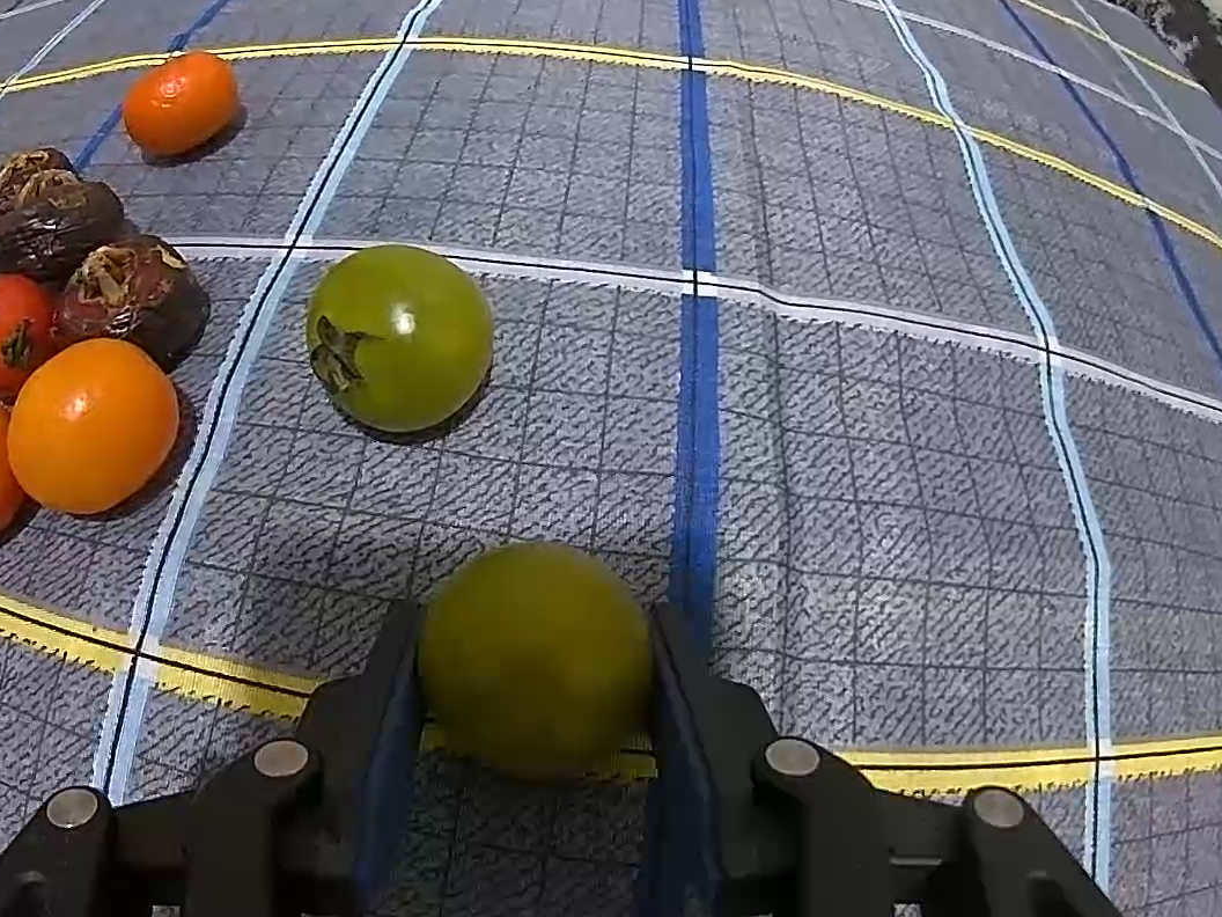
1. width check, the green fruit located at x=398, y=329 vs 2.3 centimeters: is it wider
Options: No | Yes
Yes
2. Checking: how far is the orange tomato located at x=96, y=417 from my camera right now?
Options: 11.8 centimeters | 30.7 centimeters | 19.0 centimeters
11.8 centimeters
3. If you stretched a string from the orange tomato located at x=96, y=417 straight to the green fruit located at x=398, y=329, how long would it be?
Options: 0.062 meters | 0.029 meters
0.062 meters
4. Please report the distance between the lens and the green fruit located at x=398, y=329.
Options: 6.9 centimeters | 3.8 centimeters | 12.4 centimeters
12.4 centimeters
